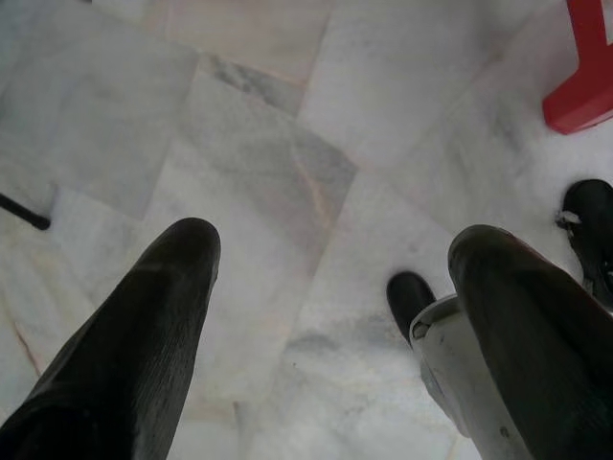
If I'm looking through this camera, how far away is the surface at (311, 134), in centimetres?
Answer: 63.9
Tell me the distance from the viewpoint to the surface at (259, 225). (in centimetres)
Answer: 66.3
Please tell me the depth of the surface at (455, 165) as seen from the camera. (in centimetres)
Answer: 60.1
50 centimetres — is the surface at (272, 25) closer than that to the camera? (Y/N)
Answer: N
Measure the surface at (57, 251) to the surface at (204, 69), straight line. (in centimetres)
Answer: 44.3
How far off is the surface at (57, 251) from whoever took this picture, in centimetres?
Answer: 74.2
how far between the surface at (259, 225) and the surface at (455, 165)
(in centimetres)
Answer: 33.1
